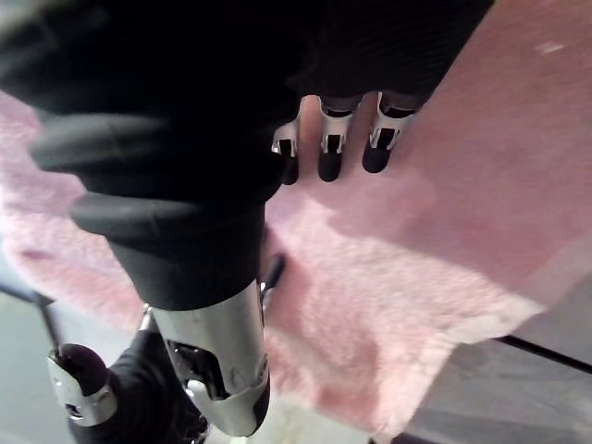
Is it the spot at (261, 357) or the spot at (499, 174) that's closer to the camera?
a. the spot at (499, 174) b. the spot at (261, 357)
b
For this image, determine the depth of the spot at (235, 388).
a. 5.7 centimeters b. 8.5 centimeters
b
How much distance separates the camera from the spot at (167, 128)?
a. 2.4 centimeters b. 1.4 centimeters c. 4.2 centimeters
c
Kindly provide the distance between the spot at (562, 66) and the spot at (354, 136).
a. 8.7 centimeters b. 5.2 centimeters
a
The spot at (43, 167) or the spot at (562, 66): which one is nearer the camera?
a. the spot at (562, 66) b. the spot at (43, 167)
b
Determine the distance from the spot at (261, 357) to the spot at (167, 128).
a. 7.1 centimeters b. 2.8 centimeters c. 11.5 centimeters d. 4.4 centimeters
a
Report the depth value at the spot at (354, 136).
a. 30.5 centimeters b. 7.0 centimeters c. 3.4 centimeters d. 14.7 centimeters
d
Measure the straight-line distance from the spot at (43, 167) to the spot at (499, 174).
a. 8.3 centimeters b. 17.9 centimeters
b
